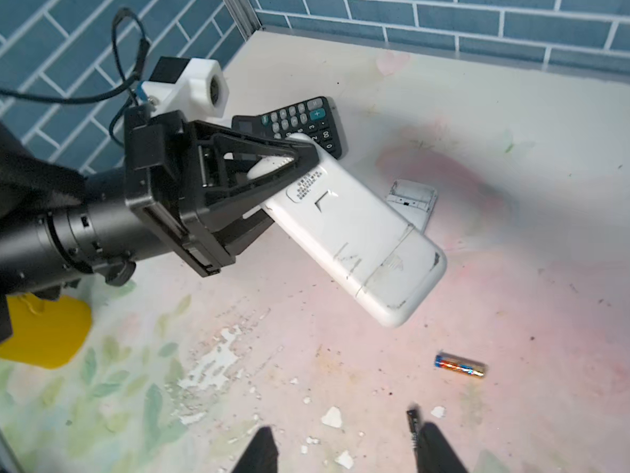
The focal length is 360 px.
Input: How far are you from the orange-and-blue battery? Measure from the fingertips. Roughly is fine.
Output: ~27cm
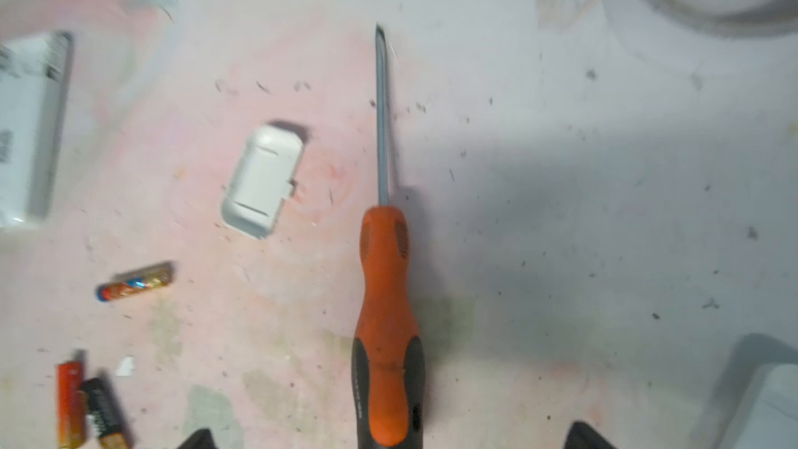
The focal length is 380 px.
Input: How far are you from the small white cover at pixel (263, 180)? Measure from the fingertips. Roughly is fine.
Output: ~15cm
